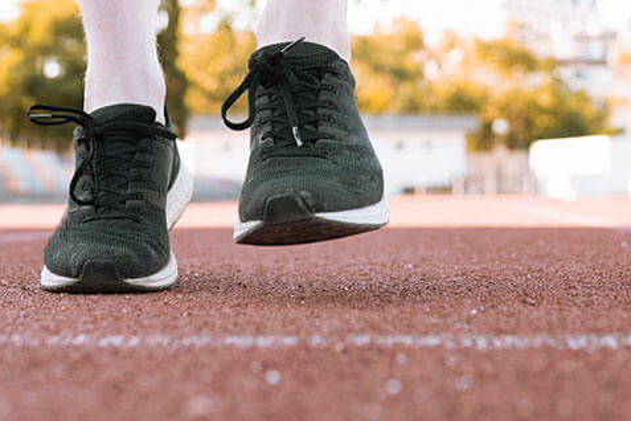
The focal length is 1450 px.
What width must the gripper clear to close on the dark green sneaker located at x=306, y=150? 0.088 metres.
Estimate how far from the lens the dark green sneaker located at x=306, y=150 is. 1.053 metres.
